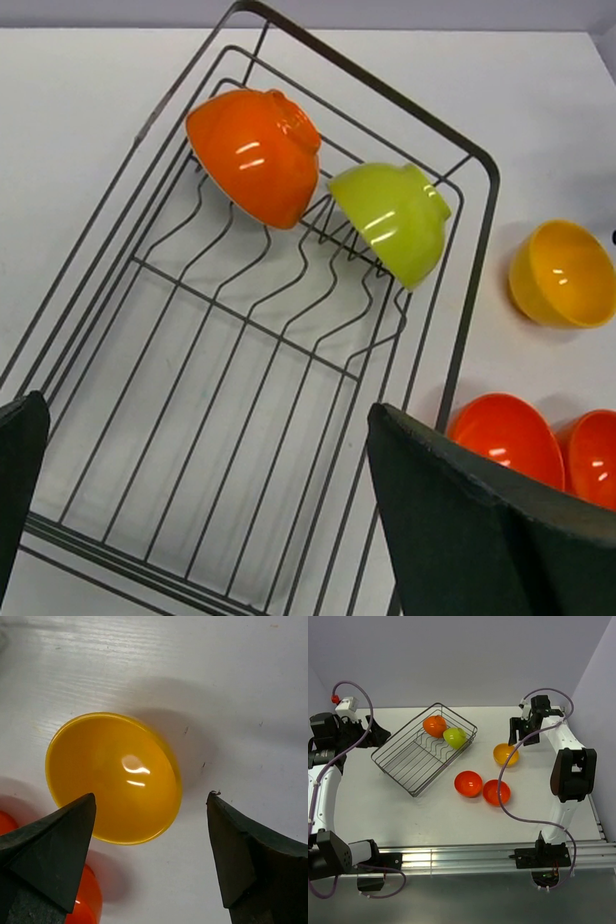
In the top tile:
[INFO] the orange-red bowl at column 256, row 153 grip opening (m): 0.102
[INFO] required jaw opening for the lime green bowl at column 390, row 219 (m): 0.094
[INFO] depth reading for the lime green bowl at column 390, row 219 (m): 0.395
